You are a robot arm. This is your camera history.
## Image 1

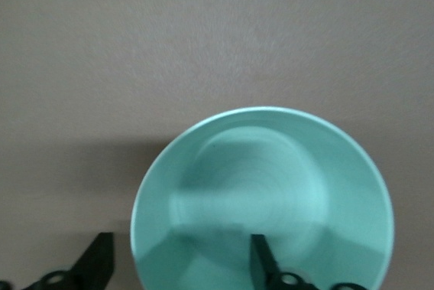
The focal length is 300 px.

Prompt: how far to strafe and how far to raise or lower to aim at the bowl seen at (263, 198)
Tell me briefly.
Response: 46 mm right and 24 mm up should do it.

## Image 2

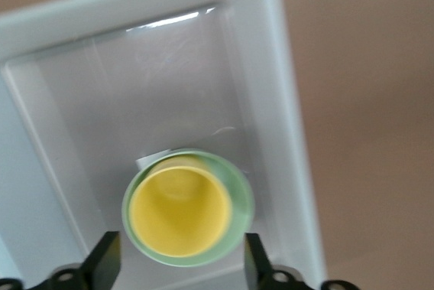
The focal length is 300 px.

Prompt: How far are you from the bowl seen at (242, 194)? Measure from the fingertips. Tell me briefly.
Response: Around 127 mm to the bowl seen at (242, 194).

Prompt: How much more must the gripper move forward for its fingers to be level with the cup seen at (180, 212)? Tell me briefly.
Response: Approximately 123 mm.

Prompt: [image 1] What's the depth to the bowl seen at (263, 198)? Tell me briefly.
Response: Maybe 168 mm.

